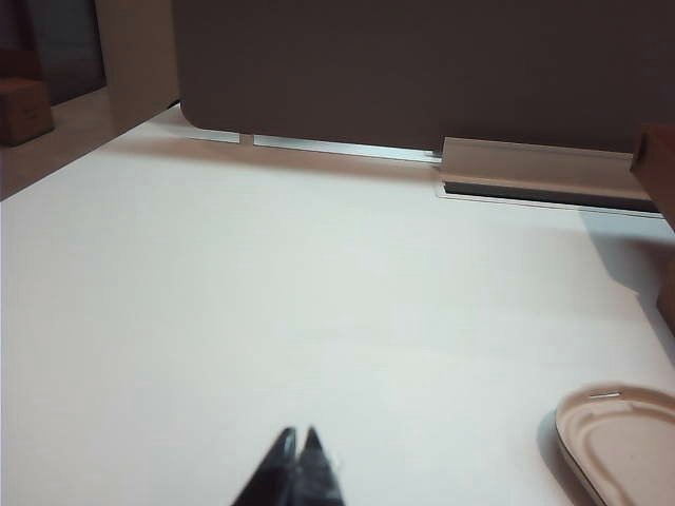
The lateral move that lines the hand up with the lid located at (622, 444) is 17 centimeters right.
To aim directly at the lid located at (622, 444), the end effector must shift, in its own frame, down.
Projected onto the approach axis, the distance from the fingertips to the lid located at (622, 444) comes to 13 centimeters.
